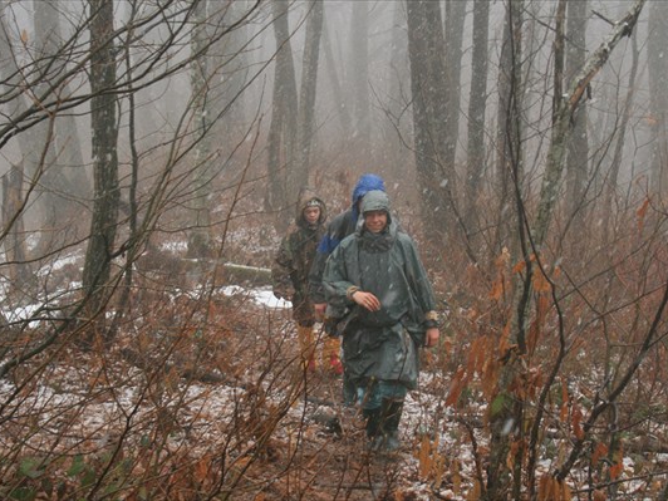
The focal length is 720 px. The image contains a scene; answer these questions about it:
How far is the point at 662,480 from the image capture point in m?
4.15

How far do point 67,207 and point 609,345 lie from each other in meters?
14.0

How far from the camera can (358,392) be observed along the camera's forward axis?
192 inches

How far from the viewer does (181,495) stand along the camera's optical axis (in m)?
2.99

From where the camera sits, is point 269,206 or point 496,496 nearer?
point 496,496

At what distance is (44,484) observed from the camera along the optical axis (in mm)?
2909

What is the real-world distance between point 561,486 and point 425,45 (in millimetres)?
8629

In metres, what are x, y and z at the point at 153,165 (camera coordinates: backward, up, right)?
(-16.26, 1.91, -4.03)

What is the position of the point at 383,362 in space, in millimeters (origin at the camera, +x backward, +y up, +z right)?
(-4649, -717, 318)

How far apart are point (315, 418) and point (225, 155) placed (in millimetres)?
11404

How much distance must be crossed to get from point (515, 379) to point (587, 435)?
60 centimetres

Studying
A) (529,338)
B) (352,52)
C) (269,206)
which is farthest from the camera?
(352,52)

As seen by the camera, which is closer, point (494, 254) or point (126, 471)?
point (126, 471)

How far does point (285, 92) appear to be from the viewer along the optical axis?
14.2 m

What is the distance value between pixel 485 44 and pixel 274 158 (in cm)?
443

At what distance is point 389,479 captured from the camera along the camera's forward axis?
3.80 metres

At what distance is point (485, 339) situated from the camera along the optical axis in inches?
113

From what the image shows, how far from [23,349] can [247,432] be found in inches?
38.5

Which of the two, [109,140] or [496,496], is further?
[109,140]

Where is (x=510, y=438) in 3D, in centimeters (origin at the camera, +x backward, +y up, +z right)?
(-306, -80, 75)

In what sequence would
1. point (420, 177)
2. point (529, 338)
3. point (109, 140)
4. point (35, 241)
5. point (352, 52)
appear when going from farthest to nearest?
point (352, 52), point (35, 241), point (420, 177), point (109, 140), point (529, 338)

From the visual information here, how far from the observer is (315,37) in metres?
14.7

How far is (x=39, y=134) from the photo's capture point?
16.3 metres
